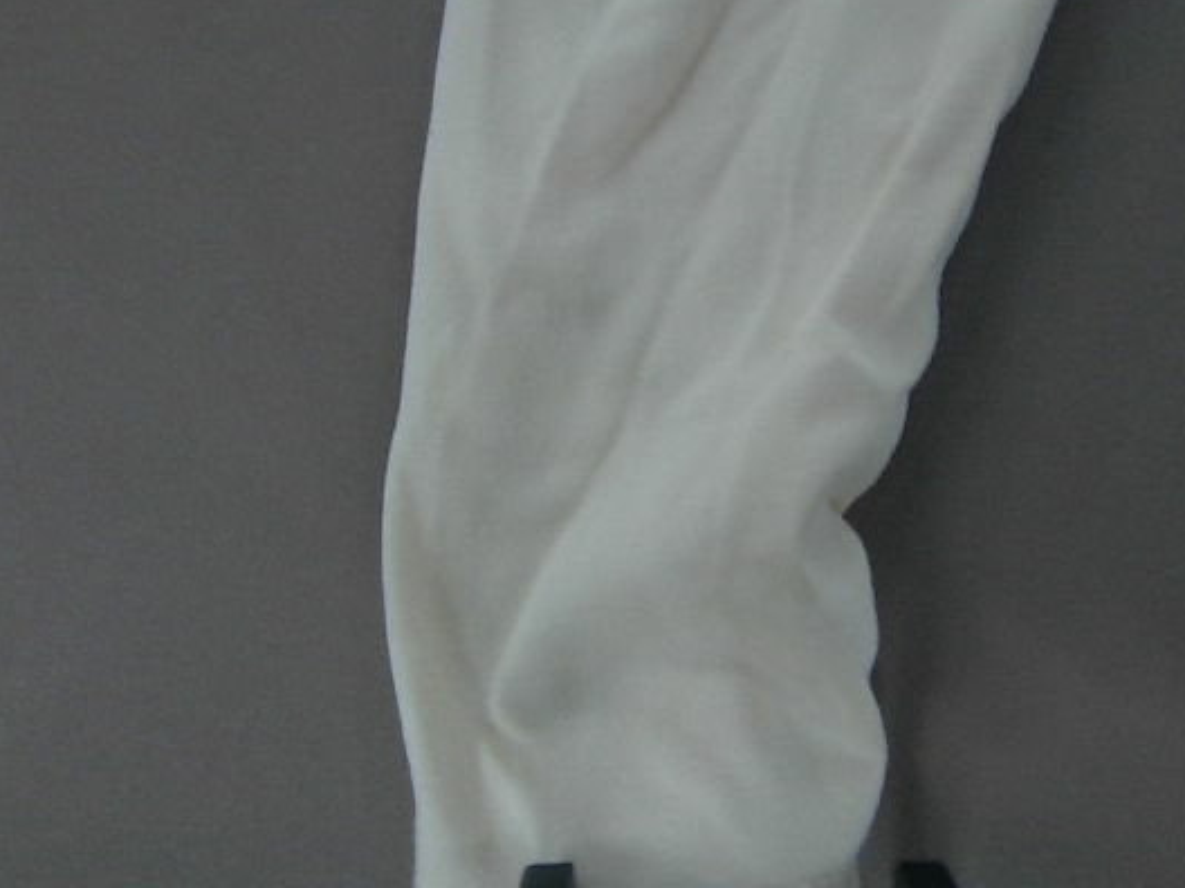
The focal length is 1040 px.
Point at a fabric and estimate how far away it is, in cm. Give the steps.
Pixel: (743, 34)
Edge pixels: (412, 302), (921, 370)
Size in the image = √((921 − 412)² + (370 − 302)²) = 514 px
Real size ≈ 8.2 cm
Distance from the camera = focal length × real size ÷ size in the image = 1040 × 8.2 ÷ 514 = 16.6 cm
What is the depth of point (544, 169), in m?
0.172
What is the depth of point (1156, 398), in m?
0.169
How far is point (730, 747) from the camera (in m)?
0.154
